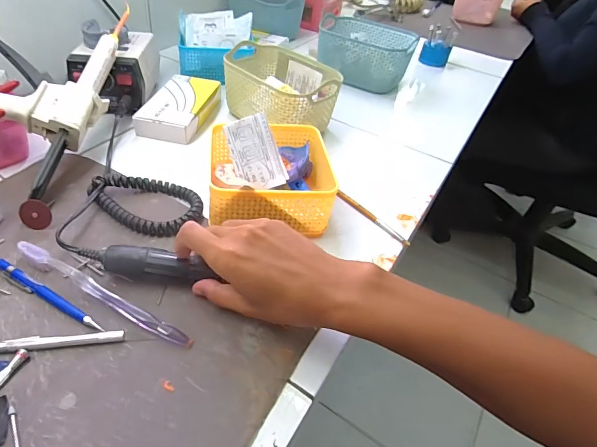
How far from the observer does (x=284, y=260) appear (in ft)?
0.973

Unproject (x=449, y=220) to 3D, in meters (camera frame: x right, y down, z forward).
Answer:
(0.573, -0.017, 1.590)

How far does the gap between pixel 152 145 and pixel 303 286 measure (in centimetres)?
35.1

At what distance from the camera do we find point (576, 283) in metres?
1.596

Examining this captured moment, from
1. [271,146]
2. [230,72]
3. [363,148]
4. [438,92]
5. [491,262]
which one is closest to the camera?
[271,146]

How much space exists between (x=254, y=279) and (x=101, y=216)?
21.4cm

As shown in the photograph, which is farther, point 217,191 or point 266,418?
point 217,191

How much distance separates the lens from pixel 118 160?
1.613 feet

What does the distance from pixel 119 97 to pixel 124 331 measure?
1.208ft

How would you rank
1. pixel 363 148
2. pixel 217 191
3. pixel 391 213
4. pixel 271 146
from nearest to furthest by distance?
1. pixel 217 191
2. pixel 271 146
3. pixel 391 213
4. pixel 363 148

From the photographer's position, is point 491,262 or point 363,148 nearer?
point 363,148

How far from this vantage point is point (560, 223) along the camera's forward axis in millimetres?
1822

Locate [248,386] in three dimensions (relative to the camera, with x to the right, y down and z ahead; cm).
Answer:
(-4.0, 12.3, 29.8)

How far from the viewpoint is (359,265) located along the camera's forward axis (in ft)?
1.018

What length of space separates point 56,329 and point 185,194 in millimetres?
189

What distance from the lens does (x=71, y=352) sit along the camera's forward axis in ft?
0.955

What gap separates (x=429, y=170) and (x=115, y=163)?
428 mm

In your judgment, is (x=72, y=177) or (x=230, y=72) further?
(x=230, y=72)

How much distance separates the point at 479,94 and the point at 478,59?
0.171 meters

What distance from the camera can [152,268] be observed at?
0.334 meters

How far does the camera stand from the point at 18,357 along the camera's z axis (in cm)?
27.4

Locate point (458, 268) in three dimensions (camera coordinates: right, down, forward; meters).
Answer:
(0.600, 0.169, 1.585)

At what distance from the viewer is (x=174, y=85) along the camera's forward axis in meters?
0.581
